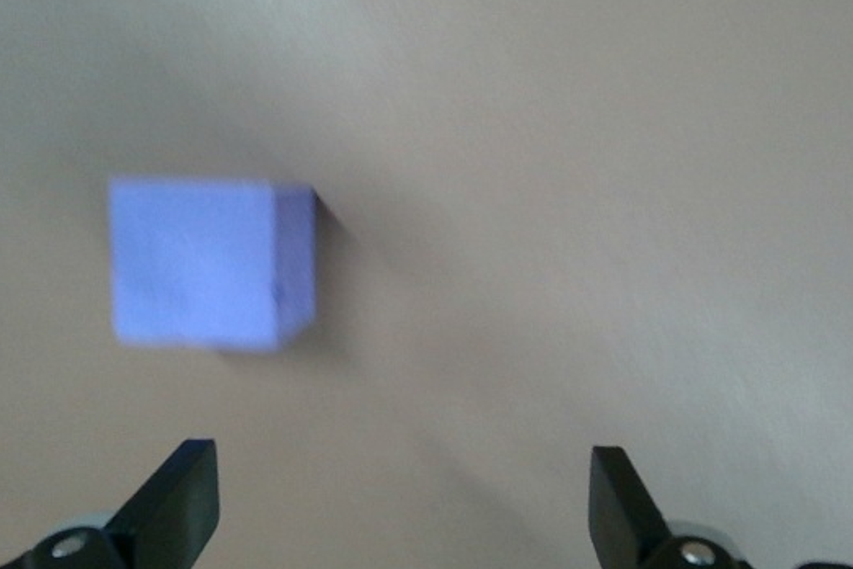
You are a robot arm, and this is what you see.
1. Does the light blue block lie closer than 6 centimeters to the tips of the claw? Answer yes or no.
no
